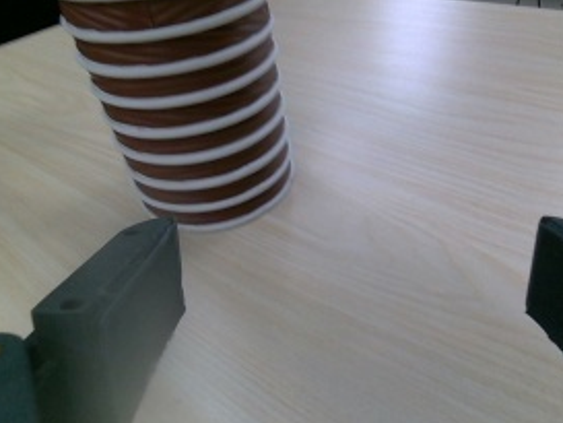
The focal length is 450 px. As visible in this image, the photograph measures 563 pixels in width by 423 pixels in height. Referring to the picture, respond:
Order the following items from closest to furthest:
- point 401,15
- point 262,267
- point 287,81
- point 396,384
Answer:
point 396,384 < point 262,267 < point 287,81 < point 401,15

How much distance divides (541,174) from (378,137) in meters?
0.094

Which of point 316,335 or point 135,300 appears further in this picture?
point 316,335

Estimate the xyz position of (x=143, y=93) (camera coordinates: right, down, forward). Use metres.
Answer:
(-0.054, -0.046, 0.181)

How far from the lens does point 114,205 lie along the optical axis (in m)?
0.254

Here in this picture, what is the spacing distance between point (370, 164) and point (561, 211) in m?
0.100

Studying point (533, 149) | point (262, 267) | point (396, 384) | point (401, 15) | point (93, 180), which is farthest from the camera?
point (401, 15)

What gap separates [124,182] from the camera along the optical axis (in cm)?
27.0

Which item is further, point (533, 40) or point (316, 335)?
point (533, 40)

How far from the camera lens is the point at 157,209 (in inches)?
8.96

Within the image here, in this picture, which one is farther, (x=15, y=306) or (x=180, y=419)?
(x=15, y=306)

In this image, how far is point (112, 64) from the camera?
0.583ft

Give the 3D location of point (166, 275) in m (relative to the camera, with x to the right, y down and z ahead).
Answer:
(-0.024, 0.013, 0.096)

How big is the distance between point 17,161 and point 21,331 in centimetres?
15.4

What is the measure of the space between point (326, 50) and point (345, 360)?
29.5 cm

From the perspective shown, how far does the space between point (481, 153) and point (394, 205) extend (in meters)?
0.068

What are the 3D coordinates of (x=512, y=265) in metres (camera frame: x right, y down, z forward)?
(0.099, 0.023, 0.184)

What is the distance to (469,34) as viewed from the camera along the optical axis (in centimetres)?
37.6

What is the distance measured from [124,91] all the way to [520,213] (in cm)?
18.5

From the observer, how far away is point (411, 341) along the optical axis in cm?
16.4

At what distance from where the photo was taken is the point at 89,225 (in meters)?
0.243

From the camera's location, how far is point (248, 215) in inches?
8.94

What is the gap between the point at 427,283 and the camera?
0.183 m
